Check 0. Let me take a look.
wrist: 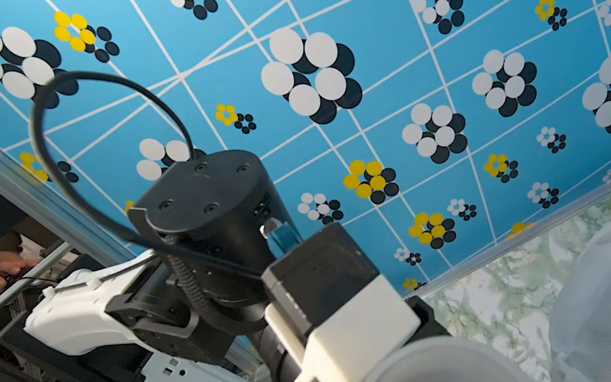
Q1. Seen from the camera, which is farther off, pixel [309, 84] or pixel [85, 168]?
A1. pixel [85, 168]

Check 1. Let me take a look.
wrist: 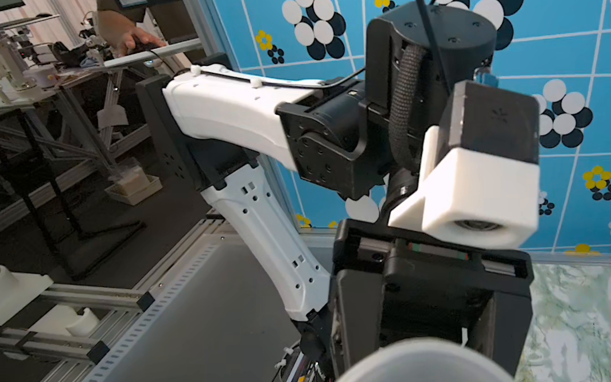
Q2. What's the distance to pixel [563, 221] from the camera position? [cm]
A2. about 62.2 centimetres

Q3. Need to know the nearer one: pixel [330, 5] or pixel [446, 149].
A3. pixel [446, 149]

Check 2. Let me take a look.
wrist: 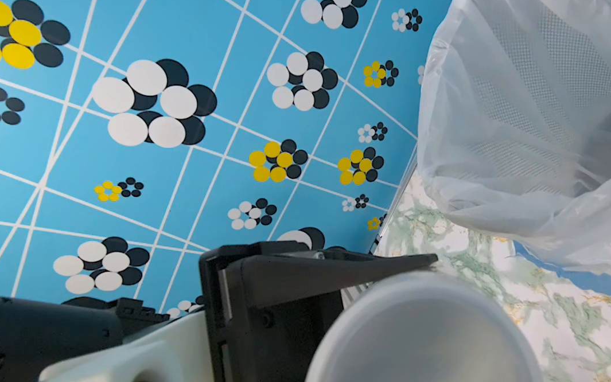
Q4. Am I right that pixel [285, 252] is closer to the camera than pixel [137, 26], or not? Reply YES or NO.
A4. YES

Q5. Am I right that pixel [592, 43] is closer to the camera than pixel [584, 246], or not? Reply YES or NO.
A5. NO

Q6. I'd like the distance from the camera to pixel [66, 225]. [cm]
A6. about 69.4 centimetres

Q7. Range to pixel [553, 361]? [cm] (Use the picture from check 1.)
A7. about 47.5 centimetres

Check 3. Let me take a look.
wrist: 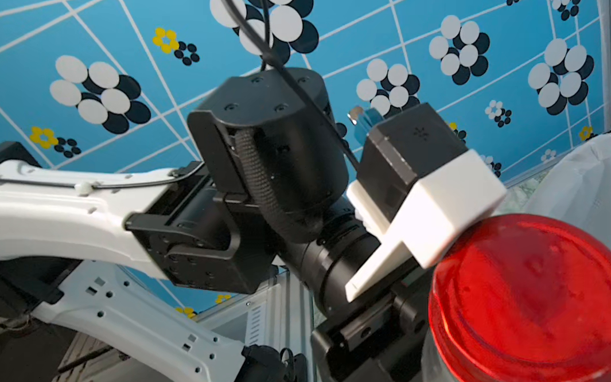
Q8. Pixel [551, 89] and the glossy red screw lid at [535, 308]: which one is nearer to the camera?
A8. the glossy red screw lid at [535, 308]

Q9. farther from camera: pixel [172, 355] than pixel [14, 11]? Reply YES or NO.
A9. NO

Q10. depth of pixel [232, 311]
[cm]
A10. about 79.5 centimetres

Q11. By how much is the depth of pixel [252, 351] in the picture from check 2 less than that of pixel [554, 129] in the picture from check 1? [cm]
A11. 37.9 centimetres

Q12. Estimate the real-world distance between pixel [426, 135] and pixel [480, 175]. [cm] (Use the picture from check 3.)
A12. about 2.3 centimetres

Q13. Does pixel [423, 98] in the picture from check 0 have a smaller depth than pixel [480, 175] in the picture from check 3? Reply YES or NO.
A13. NO

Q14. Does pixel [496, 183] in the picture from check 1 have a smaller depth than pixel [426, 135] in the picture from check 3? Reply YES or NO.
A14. YES

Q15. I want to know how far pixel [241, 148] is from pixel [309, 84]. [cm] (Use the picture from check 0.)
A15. about 15.0 centimetres

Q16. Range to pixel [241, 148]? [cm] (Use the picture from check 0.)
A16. about 66.9 centimetres

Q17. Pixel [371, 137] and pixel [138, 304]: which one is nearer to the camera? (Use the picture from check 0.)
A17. pixel [138, 304]

